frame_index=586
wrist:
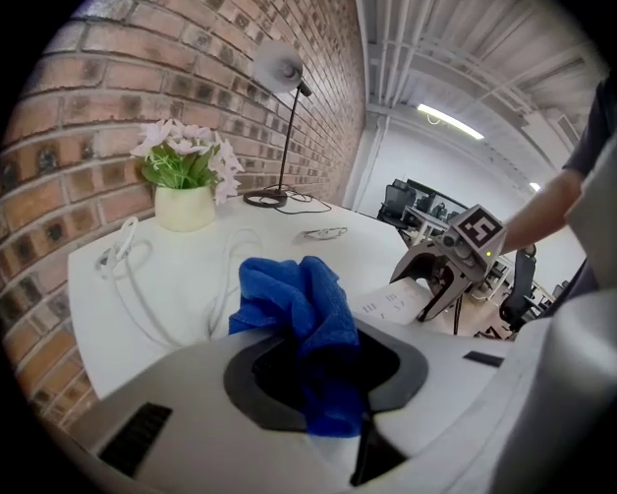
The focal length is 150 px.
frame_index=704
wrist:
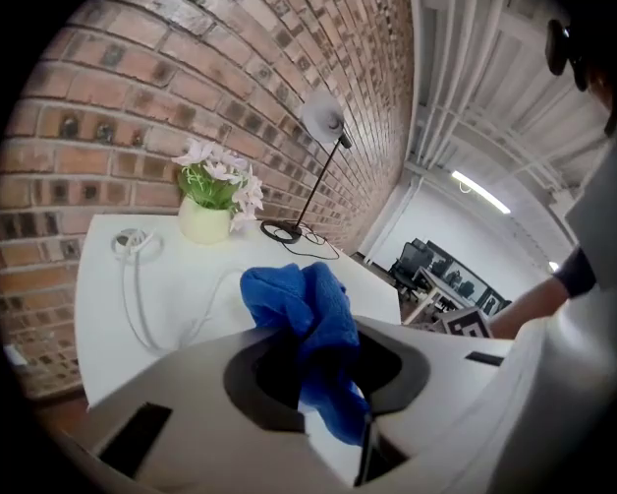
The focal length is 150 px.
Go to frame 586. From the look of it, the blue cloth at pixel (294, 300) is 9.0 centimeters from the camera.
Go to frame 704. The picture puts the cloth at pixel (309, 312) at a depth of 9.1 centimeters.
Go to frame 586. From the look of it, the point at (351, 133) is 173.1 centimeters from the camera.
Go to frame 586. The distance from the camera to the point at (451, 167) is 228.8 centimeters.
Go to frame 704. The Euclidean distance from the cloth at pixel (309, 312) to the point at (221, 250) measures 28.7 centimeters.
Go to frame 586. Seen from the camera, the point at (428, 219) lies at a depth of 159.1 centimeters.
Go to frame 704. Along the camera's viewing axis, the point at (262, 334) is 8.1 centimeters out.
